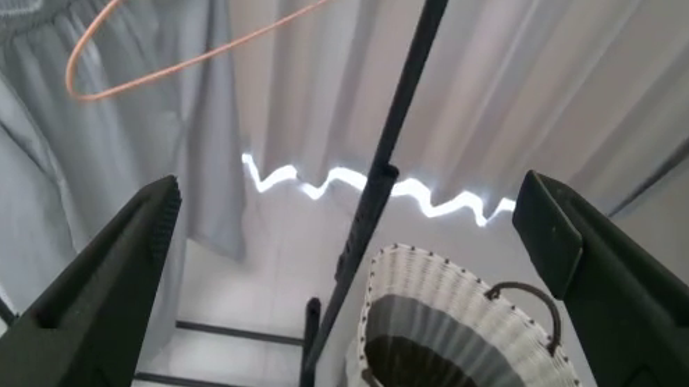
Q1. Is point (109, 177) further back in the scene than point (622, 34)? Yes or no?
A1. no

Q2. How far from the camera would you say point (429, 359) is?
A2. 105.4 cm

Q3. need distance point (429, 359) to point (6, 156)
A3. 92.9 cm

